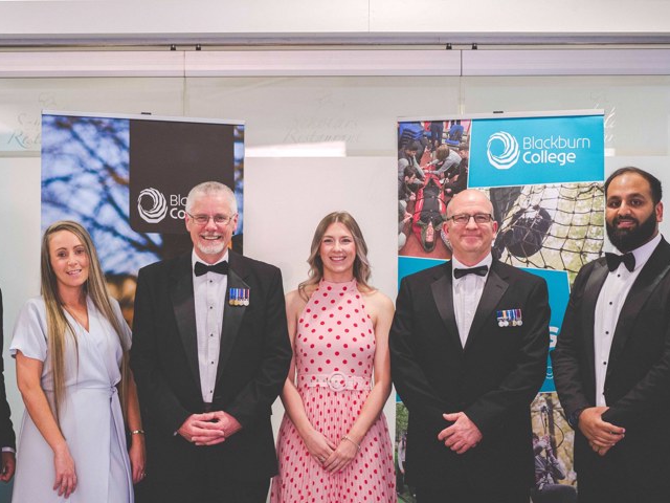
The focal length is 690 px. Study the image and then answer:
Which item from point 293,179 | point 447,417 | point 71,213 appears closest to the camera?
point 447,417

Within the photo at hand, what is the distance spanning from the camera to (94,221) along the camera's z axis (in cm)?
375

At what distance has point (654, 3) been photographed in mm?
4768

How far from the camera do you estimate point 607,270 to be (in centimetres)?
331

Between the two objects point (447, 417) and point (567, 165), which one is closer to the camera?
point (447, 417)

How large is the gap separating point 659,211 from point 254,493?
2.25 metres

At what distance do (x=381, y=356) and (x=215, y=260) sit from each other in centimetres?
94

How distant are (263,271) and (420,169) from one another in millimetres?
1185

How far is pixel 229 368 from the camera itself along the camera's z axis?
10.2ft

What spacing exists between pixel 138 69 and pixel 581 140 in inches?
116

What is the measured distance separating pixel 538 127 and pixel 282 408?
2.53 meters

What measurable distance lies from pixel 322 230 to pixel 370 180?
4.69 ft

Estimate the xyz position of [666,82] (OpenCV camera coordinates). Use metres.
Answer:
(2.32, -1.19, 5.00)

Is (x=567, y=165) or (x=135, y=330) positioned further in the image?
(x=567, y=165)

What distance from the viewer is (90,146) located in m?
3.77

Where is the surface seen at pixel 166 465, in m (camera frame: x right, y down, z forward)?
(-0.76, 0.97, 3.08)

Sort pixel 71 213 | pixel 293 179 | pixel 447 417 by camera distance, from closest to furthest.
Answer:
pixel 447 417 → pixel 71 213 → pixel 293 179

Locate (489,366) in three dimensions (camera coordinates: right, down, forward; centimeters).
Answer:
(69, 51, 313)

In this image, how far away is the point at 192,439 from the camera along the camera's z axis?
9.93 ft

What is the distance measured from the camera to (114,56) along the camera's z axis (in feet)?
15.6

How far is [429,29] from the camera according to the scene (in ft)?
15.3

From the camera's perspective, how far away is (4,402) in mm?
3417

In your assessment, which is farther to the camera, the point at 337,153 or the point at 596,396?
the point at 337,153
